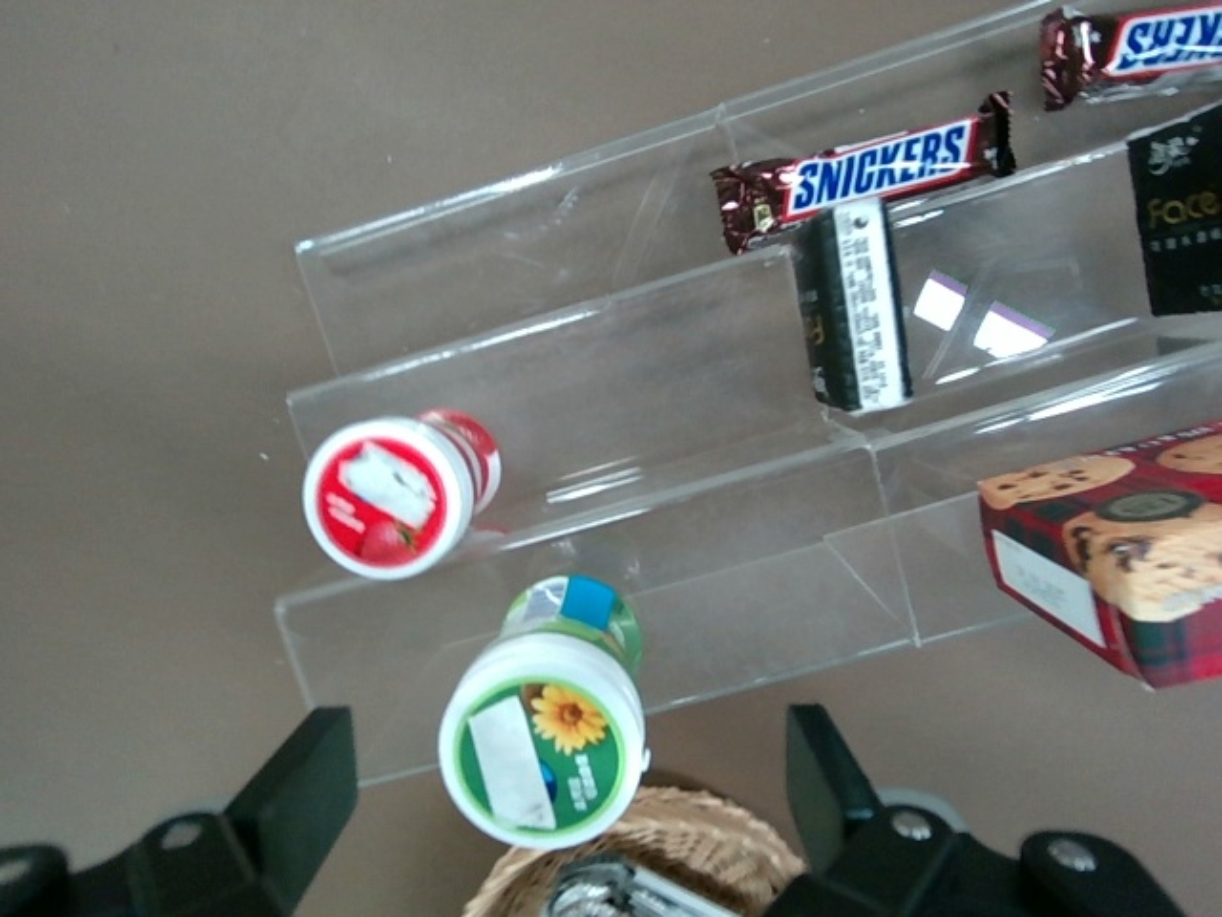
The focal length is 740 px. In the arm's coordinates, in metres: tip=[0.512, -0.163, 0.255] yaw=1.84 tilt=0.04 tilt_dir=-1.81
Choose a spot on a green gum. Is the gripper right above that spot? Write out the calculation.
Green gum: at (545, 736)
Going straight down, the gripper lands at: (591, 638)
Error right in the image ≈ -0.011 m
Error up in the image ≈ -0.022 m
Image right, in the arm's axes = (cos(yaw), sin(yaw)) = (cos(1.84), sin(1.84)) = (-0.266, 0.964)
Image up, in the arm's axes = (-sin(yaw), cos(yaw)) = (-0.964, -0.266)
Move = error right × image right + error up × image up = -0.011 × (-0.266, 0.964) + (-0.022) × (-0.964, -0.266) = (0.024, -0.005) m
Goal = tip + move = (0.512, -0.163) + (0.024, -0.005) = (0.536, -0.168) m
Length of the move = √(0.024² + (-0.005)²) = 0.025 m
Lined up (within 0.02 m)? 0.025 ≥ 0.02, so no
